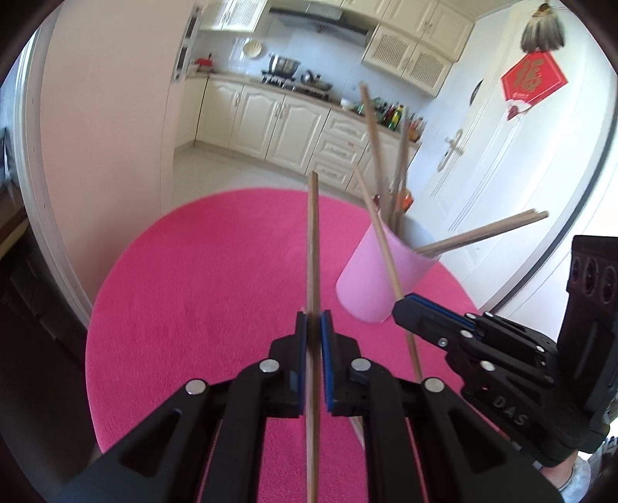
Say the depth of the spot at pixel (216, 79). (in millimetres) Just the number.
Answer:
1594
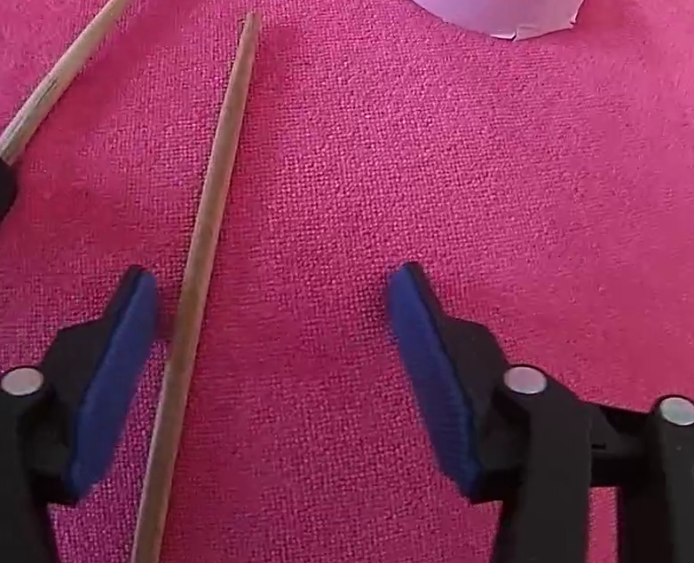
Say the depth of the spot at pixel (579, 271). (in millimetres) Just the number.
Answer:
151
